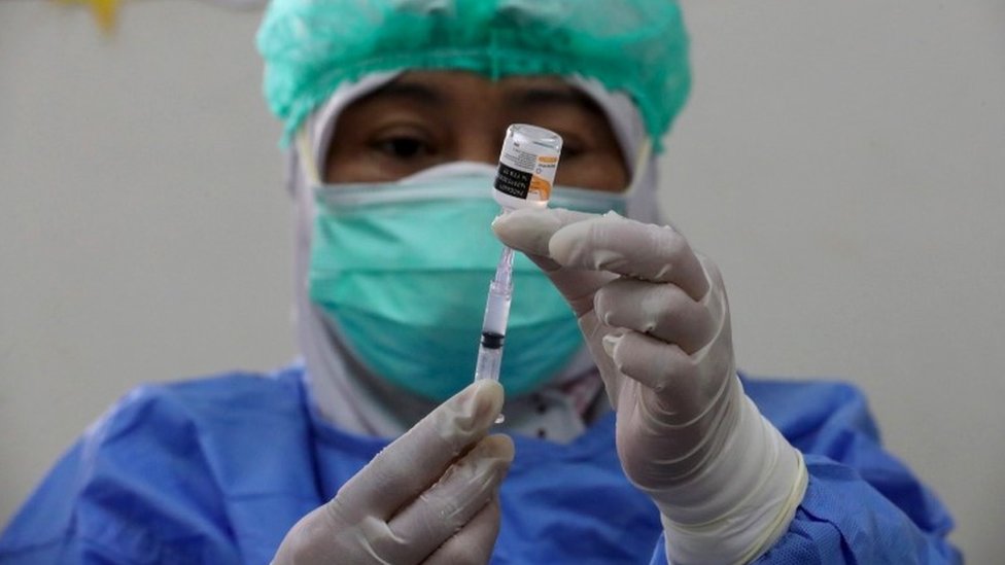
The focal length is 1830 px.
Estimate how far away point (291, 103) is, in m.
1.04
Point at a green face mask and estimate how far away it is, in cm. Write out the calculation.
Pixel: (435, 283)
Edges: (314, 227), (577, 348)
Size in the image = √((577 − 314)² + (348 − 227)²) = 289 px
Physical size ≈ 15.0 cm
Distance from the camera = focal length × physical size ÷ size in the image = 1830 × 15.0 ÷ 289 = 95.0 cm
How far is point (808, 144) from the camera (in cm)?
118.4
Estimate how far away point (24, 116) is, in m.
1.17
